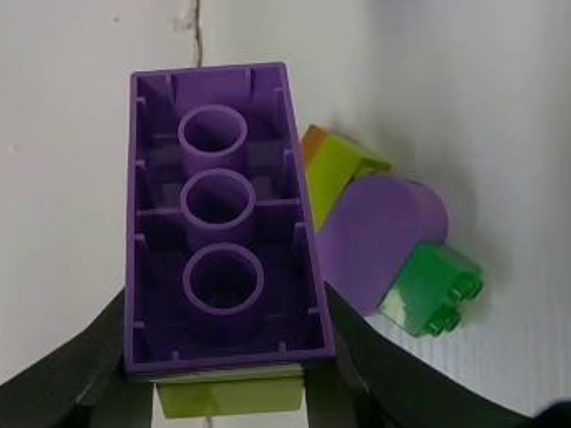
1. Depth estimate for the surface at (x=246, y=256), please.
approx. 10.8 centimetres
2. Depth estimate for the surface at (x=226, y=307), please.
approx. 11.3 centimetres
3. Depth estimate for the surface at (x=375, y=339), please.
approx. 10.9 centimetres
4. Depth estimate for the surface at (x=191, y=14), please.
approx. 35.1 centimetres
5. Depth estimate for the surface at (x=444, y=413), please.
approx. 7.8 centimetres
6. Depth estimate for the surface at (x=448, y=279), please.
approx. 24.7 centimetres
